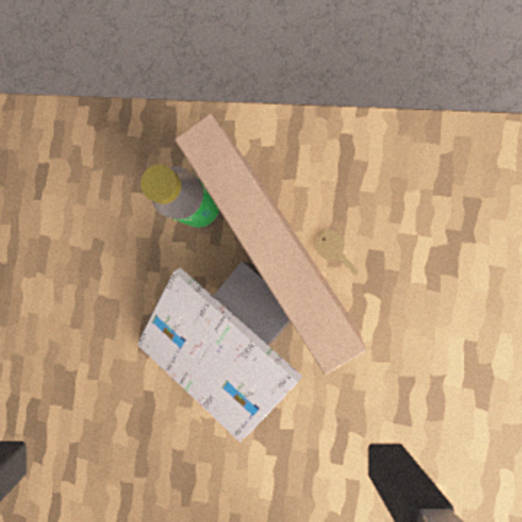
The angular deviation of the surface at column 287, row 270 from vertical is 90 degrees.
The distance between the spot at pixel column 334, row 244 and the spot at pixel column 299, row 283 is 0.158 m.
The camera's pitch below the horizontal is 80 degrees.
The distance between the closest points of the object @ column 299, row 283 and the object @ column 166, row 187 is 0.011 m.
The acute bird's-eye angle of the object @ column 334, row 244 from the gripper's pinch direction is 48 degrees.
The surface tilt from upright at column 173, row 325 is 56 degrees.
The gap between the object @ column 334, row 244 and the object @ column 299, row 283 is 0.008 m.
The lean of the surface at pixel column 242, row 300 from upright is 90 degrees.
